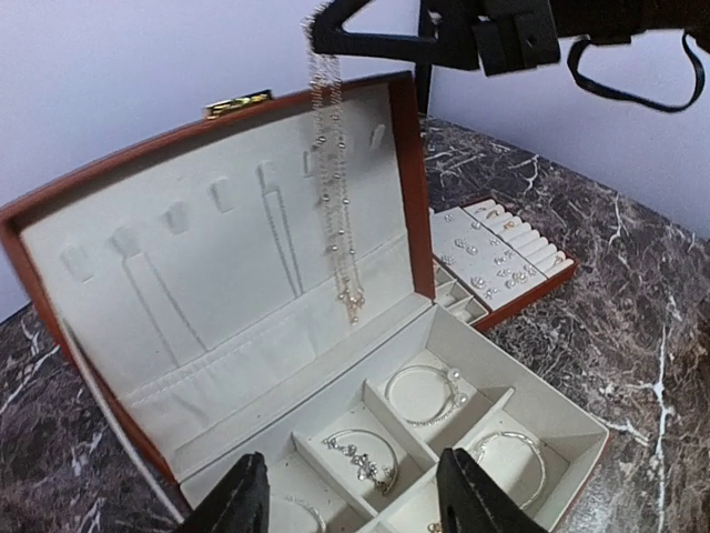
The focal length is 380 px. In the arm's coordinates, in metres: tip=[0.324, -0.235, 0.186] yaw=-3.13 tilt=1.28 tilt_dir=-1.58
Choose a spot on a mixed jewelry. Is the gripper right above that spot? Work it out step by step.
Mixed jewelry: pixel (368, 471)
Spot straight below the gripper: below the image
Offset right in the image ≈ 0.020 m
Offset up in the image ≈ 0.058 m
Image right, in the arm's axes = (cos(yaw), sin(yaw)) = (cos(-3.13), sin(-3.13)) = (-1.000, -0.012)
Image up, in the arm's axes = (-sin(yaw), cos(yaw)) = (0.012, -1.000)
Move = offset right * image right + offset up * image up = 0.020 * (-1.000, -0.012) + 0.058 * (0.012, -1.000) = (-0.019, -0.058) m
Goal = tip + move = (0.324, -0.235) + (-0.019, -0.058) = (0.305, -0.293) m
Distance to move = sqrt((-0.019)^2 + (-0.058)^2) = 0.061 m
Lined up (within 0.02 m)? 0.061 >= 0.02, so no
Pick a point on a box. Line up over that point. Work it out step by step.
Box: pixel (171, 261)
Spot straight below the gripper: below the image
Offset right in the image ≈ -0.085 m
Offset up in the image ≈ 0.096 m
Image right, in the arm's axes = (cos(yaw), sin(yaw)) = (cos(-3.13), sin(-3.13)) = (-1.000, -0.012)
Image up, in the arm's axes = (-sin(yaw), cos(yaw)) = (0.012, -1.000)
Move = offset right * image right + offset up * image up = -0.085 * (-1.000, -0.012) + 0.096 * (0.012, -1.000) = (0.086, -0.095) m
Goal = tip + move = (0.324, -0.235) + (0.086, -0.095) = (0.410, -0.330) m
Distance to move = sqrt(0.086^2 + (-0.095)^2) = 0.128 m
Lined up to begin with (within 0.02 m)? 0.128 >= 0.02, so no
